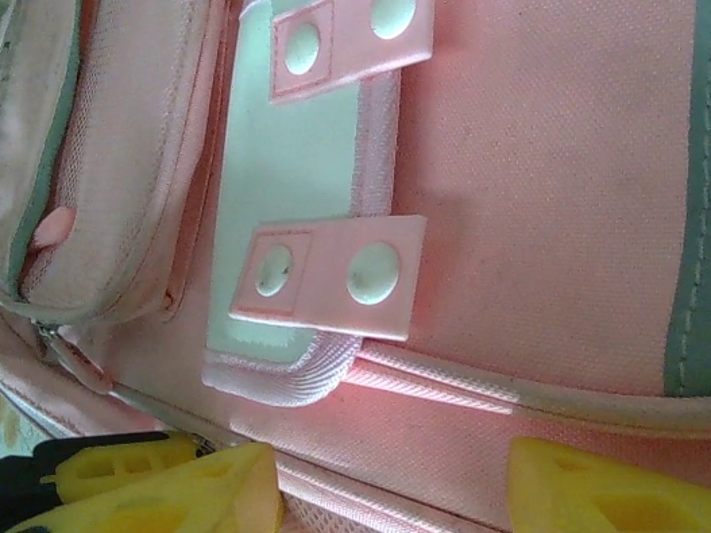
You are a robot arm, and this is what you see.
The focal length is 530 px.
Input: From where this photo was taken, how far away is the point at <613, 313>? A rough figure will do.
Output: 9 cm
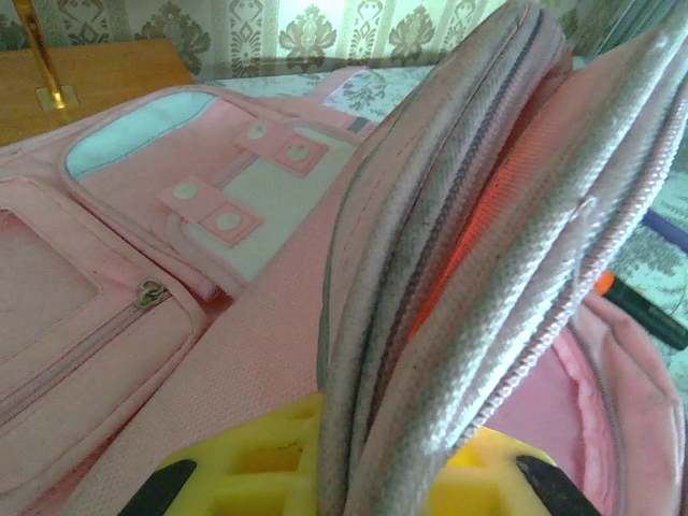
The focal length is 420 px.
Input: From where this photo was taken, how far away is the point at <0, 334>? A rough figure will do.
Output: 17 cm
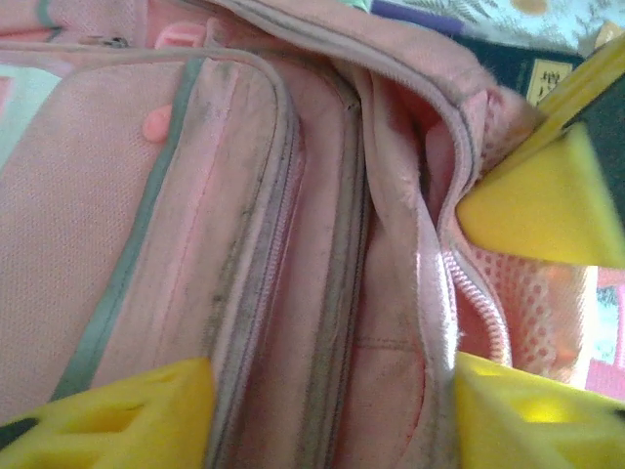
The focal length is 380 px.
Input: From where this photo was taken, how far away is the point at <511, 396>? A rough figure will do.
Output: 7 cm
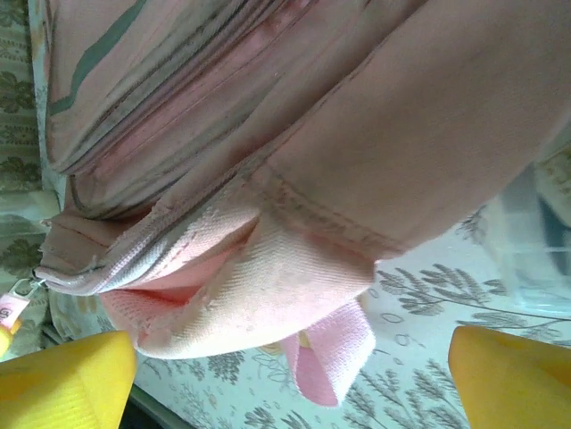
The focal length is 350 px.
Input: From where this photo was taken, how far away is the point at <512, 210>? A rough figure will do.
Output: 14 cm
